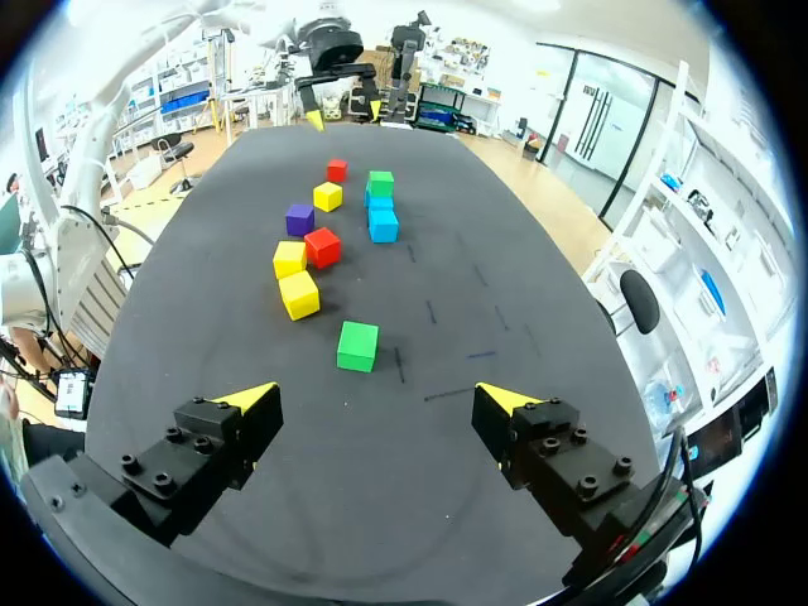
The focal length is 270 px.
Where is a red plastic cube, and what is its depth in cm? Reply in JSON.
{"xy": [323, 246], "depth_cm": 27.7}
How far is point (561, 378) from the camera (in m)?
0.241
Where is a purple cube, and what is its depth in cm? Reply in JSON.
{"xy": [301, 213], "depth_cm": 30.9}
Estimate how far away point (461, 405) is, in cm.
21.4
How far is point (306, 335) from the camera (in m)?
0.239
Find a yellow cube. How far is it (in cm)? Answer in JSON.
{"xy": [298, 289], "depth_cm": 23.4}
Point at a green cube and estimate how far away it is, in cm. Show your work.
Position in the image: (357, 340)
Edge pixels: (353, 369), (361, 323)
Apparent span = sqrt((361 - 353)^2 + (369 - 323)^2) = 47 px
Physical span ≈ 3.9 cm
Depth = focal length * physical span / apparent span = 270 * 3.9 / 47 = 22.4 cm
